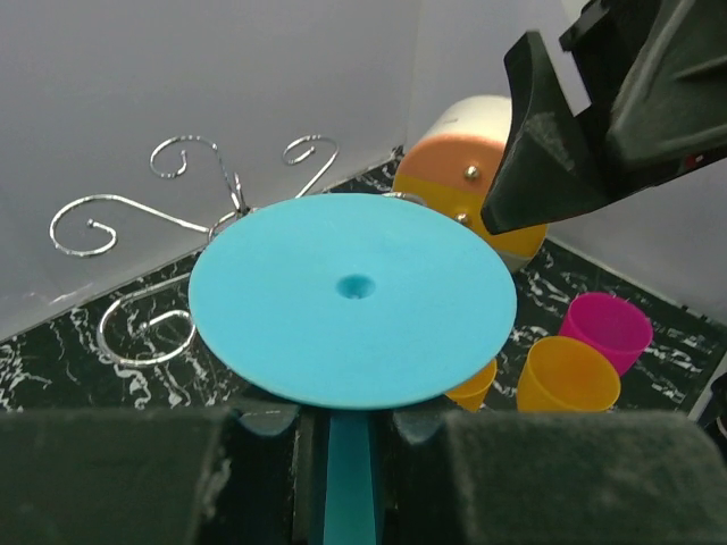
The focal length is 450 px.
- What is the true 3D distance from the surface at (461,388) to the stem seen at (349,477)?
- 35.3 cm
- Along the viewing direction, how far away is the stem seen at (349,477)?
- 9.8 cm
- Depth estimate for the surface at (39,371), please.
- 59.9 cm
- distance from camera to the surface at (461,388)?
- 43.0 cm
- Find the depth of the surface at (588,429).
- 3.3 cm
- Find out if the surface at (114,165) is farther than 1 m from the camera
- no
